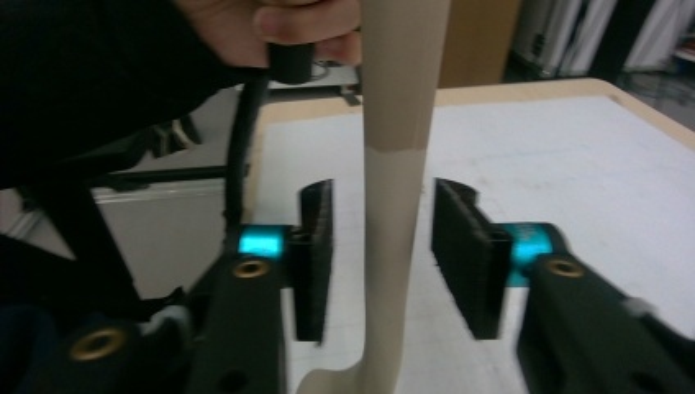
Prompt: Let me check the distance from the surface at 548,59 to the surface at 340,41. A rough figure will do.
Response: 226 centimeters

Prompt: The surface at 308,137 or the surface at 569,194, farther from camera?
Response: the surface at 308,137

Prompt: From this vantage point, how far off is the surface at 340,41? A rough figure will do.
Response: 18 centimeters

Prompt: Between the surface at 361,294 and the surface at 536,73, what's the distance? A rough figure will do.
Response: 227 centimeters

Prompt: The surface at 548,59 and the surface at 361,294: which is further from the camera?
Response: the surface at 548,59

